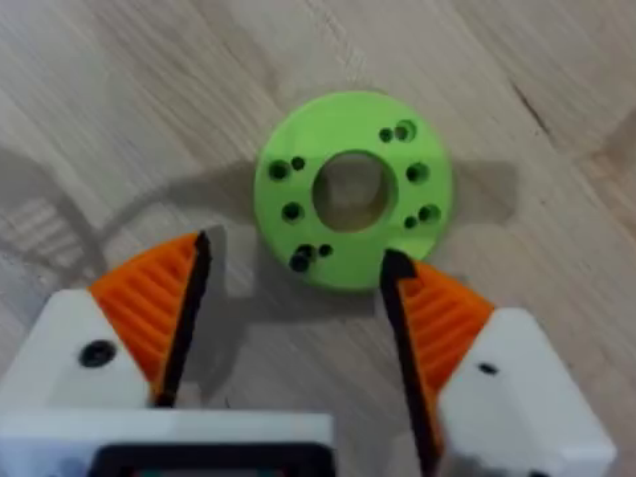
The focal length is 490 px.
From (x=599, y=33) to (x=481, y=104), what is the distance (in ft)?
0.212

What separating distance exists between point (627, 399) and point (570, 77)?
16.4 cm

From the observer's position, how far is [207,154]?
222mm

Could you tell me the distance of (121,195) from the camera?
8.65 inches

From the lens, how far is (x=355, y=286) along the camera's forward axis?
8.53 inches

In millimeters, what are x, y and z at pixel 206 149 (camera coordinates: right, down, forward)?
(-52, -42, 222)

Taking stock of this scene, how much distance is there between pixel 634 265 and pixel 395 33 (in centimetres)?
16.3

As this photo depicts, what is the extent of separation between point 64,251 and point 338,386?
146 mm

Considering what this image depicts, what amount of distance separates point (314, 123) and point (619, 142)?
15.0 centimetres

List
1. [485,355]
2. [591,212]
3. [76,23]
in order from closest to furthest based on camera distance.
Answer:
[485,355] < [76,23] < [591,212]

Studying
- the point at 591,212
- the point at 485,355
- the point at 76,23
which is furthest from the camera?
the point at 591,212

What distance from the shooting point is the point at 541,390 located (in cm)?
15.7

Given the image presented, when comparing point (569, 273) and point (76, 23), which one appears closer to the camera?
point (76, 23)

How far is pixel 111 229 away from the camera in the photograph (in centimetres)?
22.1

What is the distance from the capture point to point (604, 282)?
0.249m

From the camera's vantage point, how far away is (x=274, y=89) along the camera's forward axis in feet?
0.728

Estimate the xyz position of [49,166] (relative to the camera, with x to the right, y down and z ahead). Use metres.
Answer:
(-0.123, -0.033, 0.215)

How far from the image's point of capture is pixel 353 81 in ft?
0.739

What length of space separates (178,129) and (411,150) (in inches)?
4.16

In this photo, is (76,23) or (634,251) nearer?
(76,23)

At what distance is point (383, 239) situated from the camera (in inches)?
8.49

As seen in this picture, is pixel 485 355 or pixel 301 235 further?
pixel 301 235

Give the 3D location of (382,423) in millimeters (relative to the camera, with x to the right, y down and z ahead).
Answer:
(32, 92, 244)
